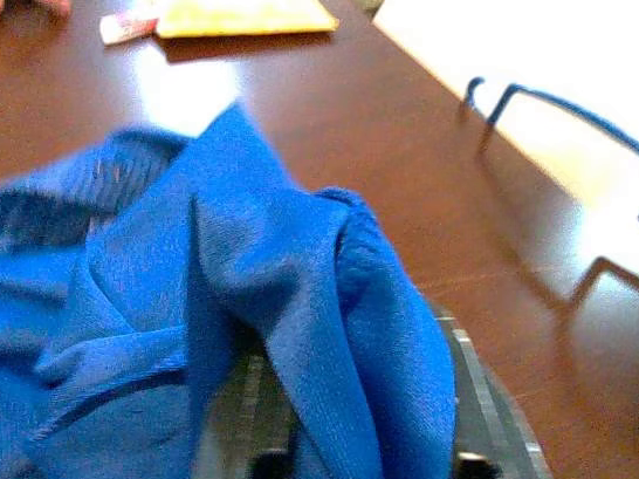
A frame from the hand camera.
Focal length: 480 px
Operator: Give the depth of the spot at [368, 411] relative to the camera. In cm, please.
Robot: 6.5 cm
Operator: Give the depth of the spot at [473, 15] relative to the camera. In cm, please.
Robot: 46.9 cm
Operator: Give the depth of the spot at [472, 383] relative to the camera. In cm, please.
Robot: 6.9 cm
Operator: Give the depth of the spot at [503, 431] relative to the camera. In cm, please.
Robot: 6.3 cm
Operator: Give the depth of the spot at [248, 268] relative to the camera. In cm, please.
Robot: 7.4 cm
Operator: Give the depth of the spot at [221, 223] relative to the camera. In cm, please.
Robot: 8.1 cm
